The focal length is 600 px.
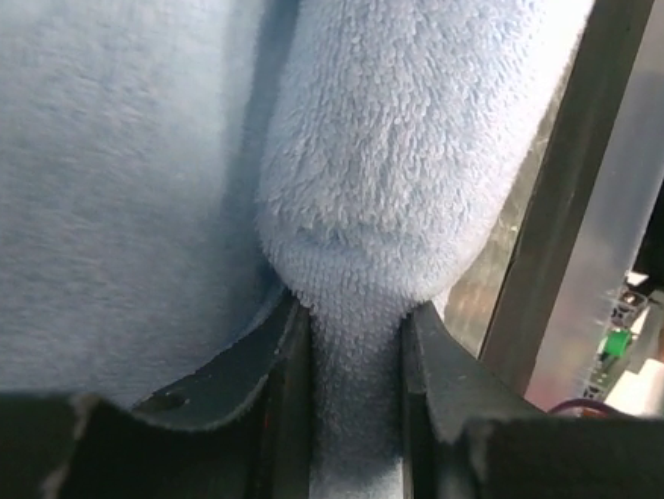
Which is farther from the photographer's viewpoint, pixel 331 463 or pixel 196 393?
pixel 331 463

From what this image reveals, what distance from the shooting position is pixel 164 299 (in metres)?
0.135

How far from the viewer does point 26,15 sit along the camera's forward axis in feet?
0.302

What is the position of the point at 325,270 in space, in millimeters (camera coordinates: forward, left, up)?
(120, 1, -4)

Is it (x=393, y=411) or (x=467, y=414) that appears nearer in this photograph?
(x=467, y=414)

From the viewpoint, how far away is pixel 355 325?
4.76 inches

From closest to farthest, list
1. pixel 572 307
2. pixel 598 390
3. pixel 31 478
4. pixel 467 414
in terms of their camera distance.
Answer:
pixel 31 478 < pixel 467 414 < pixel 572 307 < pixel 598 390

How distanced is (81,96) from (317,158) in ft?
0.138

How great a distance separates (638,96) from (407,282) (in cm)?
41.6

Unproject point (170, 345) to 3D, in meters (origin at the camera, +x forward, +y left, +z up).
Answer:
(0.142, 0.037, -0.022)

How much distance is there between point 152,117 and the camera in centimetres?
11.6

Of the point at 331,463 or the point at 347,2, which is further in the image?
the point at 331,463

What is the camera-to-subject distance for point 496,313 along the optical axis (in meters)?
0.339

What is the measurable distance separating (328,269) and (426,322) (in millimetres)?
23

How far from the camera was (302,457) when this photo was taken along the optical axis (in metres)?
0.119

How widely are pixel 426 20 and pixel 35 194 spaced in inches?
2.88

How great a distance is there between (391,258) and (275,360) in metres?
0.035

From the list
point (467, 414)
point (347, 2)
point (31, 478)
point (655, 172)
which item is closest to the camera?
point (31, 478)

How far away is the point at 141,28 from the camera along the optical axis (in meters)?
0.107

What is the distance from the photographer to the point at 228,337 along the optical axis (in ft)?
0.515

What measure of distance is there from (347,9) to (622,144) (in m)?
0.417

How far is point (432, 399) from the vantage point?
0.078 meters

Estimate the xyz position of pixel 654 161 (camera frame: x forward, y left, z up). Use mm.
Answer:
(622, -357, 97)
